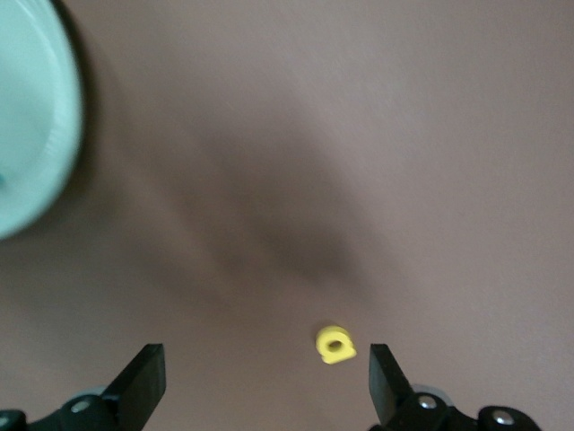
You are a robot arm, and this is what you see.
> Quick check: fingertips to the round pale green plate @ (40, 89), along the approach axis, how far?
0.061m
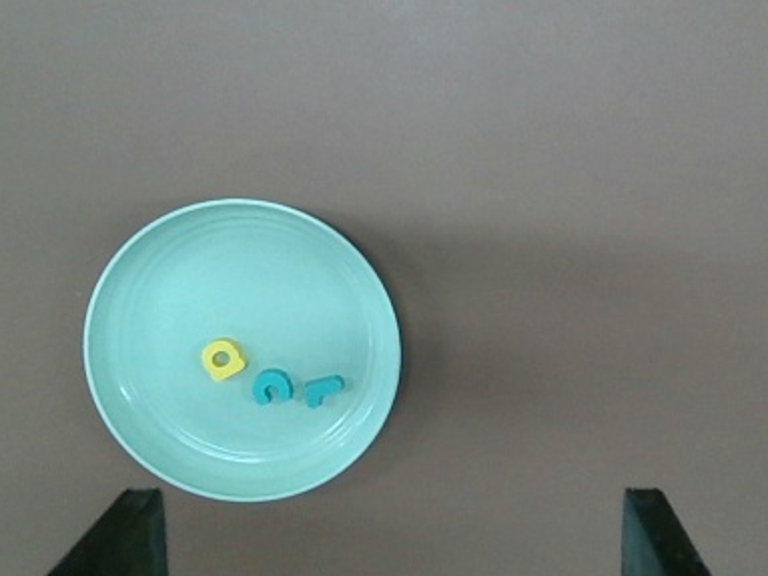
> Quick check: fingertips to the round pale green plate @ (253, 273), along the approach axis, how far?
0.337m
